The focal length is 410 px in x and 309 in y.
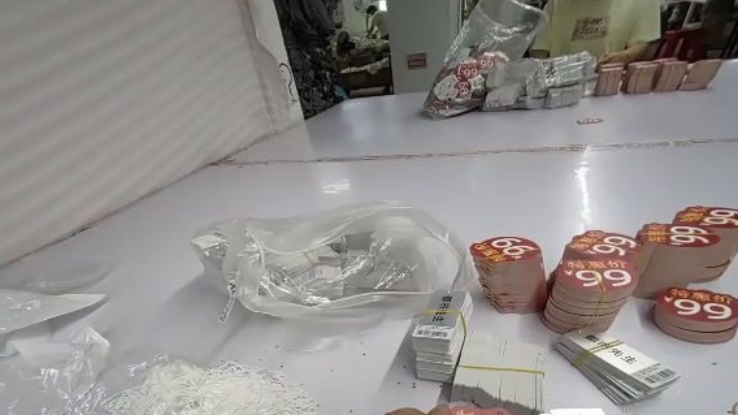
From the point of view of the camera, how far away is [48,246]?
895 mm

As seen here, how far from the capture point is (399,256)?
468 millimetres

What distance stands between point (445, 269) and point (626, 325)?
21.1cm

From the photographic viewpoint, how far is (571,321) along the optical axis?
0.383 metres

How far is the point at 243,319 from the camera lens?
48.4 centimetres

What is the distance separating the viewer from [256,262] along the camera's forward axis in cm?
40.2

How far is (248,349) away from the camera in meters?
0.433

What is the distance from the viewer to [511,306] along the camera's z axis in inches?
17.81

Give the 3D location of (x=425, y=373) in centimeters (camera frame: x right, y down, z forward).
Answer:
(5.6, 20.3, 34.7)

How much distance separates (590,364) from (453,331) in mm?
133

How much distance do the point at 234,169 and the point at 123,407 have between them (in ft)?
3.413

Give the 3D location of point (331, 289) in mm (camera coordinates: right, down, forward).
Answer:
(-42, 122, 453)

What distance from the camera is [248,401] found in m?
0.307

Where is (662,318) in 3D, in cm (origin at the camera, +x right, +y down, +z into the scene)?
(29.5, 14.6, 40.4)

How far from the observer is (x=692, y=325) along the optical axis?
0.383 metres
